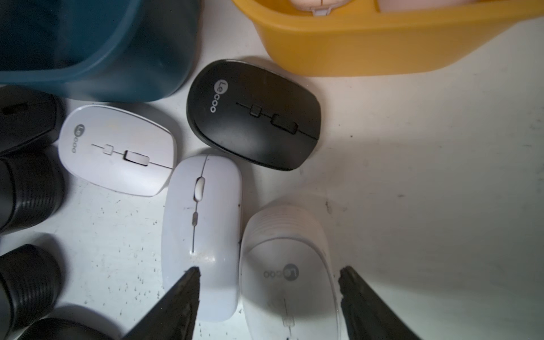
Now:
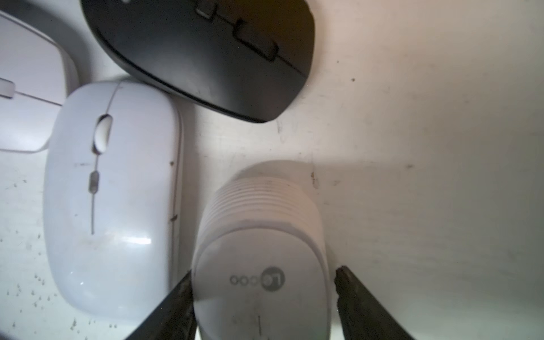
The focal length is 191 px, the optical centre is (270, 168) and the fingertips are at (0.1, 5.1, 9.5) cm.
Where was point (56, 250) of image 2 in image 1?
[168, 262]
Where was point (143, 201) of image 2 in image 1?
[223, 230]
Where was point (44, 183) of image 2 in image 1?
[163, 219]
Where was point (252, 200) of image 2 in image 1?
[275, 221]
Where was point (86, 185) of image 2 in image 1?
[190, 221]
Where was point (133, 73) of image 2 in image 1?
[214, 148]
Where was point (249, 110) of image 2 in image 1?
[282, 163]
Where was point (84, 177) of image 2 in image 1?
[189, 216]
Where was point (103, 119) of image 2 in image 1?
[199, 179]
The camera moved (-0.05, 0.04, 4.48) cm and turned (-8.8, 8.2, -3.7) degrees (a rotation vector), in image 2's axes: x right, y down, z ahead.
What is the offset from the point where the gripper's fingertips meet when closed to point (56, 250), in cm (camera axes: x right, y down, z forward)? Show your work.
Same point in image 1: (168, 262)
Lens distortion: small
With the camera's turn undone = (168, 262) rotated by (8.8, -8.2, 3.7) degrees = (132, 227)
Disparity in x = 132 − 56 = 76 px
Pixels from centre = 132 − 270 = -138 px
Depth = (focal length × move right − pixels from centre × move ahead) / disparity = (191 × (-0.05) − (-138) × 4.48) / 76 = (-9.55 − (-618.24)) / 76 = 608.69 / 76 = 8.0 cm
Right of the camera ≈ -9.0 cm
Down from the camera ≈ 3.2 cm
From the fingertips = (right, down, depth) − fingertips = (-9.0, 3.2, 8.0) − (0.1, 5.1, 9.5) = (-9.1, -1.9, -1.5) cm
Between the fingers? no
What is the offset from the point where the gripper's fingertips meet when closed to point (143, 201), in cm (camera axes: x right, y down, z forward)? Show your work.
Same point in image 1: (223, 230)
Lens distortion: small
With the camera's turn undone = (223, 230) rotated by (8.8, -8.2, 3.7) degrees = (192, 197)
Disparity in x = 192 − 143 = 49 px
Pixels from centre = 192 − 270 = -78 px
Depth = (focal length × move right − pixels from centre × move ahead) / disparity = (191 × (-0.05) − (-78) × 4.48) / 49 = (-9.55 − (-349.44)) / 49 = 339.89 / 49 = 6.9 cm
Right of the camera = (x − centre x) × depth / focal length = (143 − 270) × 6.9 / 191 = -4.6 cm
Down from the camera = (y − centre y) × depth / focal length = (201 − 168) × 6.9 / 191 = 1.2 cm
From the fingertips = (right, down, depth) − fingertips = (-4.6, 1.2, 6.9) − (0.1, 5.1, 9.5) = (-4.7, -3.9, -2.6) cm
Between the fingers? no
